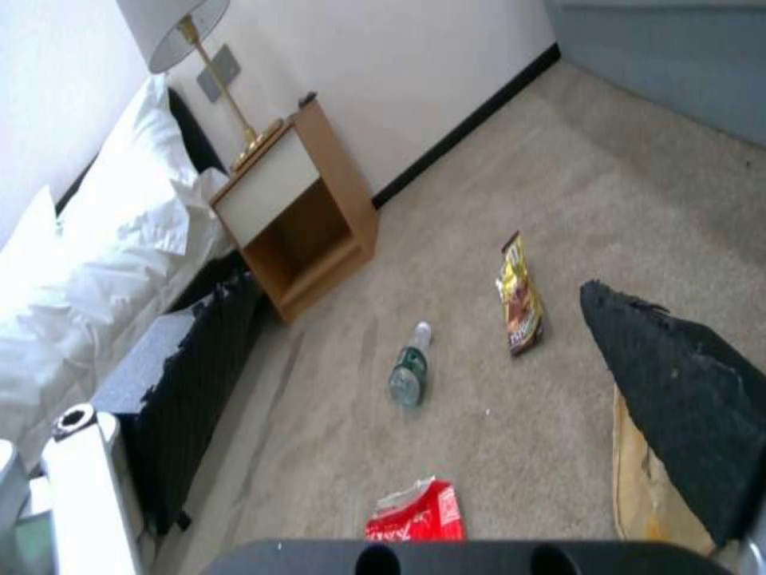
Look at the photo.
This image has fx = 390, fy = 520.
Measure the width of the wooden nightstand at (317, 200) from the image. (in m)
about 0.51 meters

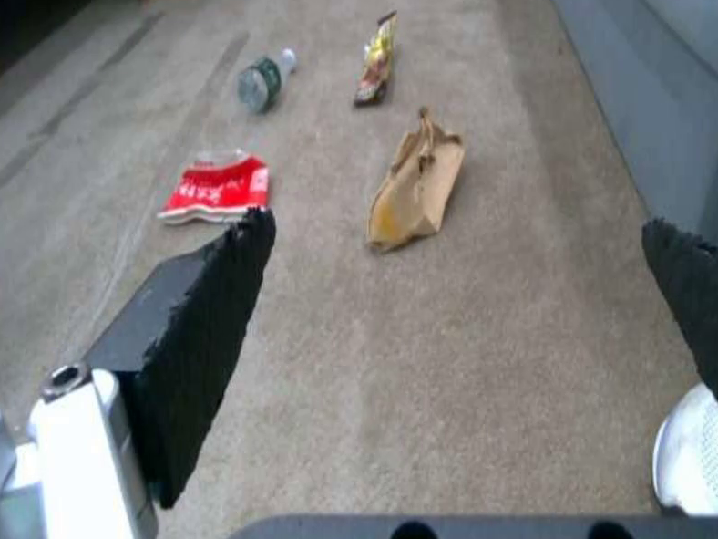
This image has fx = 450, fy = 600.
Measure the width of the paper bag at (411, 198) from the image. (in m)
about 0.09 meters

